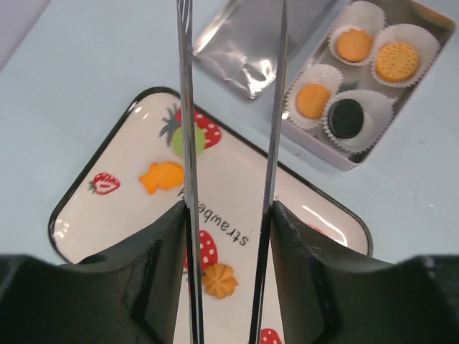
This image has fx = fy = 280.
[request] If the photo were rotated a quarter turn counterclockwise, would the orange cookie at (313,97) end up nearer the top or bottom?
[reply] top
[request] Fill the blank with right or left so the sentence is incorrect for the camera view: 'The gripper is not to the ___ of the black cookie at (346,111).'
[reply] left
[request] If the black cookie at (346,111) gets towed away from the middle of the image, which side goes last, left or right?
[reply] left
